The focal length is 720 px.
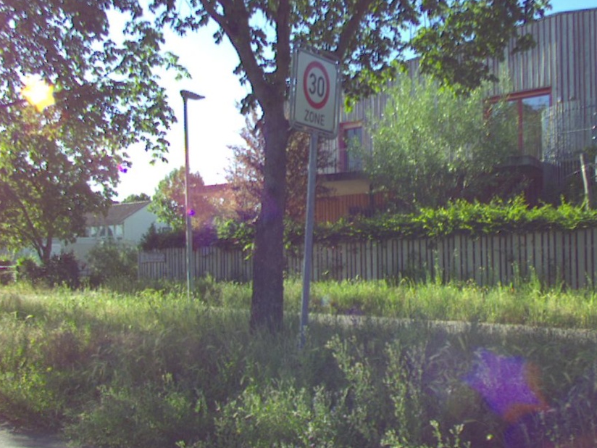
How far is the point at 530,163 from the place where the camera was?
19.9 metres

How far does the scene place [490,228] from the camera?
54.9 ft

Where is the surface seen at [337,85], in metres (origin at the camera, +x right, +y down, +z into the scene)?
(0.32, -1.09, 5.94)

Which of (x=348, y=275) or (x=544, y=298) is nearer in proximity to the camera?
(x=544, y=298)

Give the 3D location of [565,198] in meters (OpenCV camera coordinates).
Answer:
(6.97, -0.64, 19.39)

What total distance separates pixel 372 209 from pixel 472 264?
18.5ft

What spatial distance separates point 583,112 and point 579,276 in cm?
811

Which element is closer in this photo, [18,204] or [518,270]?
[518,270]

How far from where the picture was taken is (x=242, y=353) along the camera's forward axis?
688 centimetres

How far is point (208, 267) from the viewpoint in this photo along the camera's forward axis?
882 inches

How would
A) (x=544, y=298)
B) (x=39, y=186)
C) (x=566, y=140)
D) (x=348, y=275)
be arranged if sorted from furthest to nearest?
(x=39, y=186) → (x=566, y=140) → (x=348, y=275) → (x=544, y=298)

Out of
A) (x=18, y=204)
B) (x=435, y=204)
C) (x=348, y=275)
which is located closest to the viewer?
(x=435, y=204)

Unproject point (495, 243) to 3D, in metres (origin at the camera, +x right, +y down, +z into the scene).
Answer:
(4.47, 0.43, 16.78)

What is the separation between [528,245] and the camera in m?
16.3

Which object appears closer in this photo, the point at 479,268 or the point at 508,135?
the point at 479,268

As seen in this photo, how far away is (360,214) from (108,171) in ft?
40.2

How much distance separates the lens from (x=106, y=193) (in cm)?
2938

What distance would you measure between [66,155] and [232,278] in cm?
1207

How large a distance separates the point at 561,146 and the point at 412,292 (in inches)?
352

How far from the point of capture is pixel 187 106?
14.6 m

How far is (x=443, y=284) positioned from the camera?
17.1 metres

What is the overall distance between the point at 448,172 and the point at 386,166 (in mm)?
1841

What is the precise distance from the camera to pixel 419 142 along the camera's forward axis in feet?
68.0
